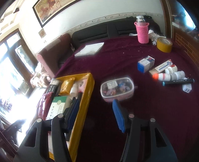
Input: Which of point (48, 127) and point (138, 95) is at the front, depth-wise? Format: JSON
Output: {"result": "point (48, 127)"}
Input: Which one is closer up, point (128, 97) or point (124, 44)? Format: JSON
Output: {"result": "point (128, 97)"}
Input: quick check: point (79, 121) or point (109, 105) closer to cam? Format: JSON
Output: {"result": "point (79, 121)"}
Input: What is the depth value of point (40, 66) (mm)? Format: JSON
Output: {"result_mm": 1919}
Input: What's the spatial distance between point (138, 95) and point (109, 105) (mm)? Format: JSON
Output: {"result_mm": 94}
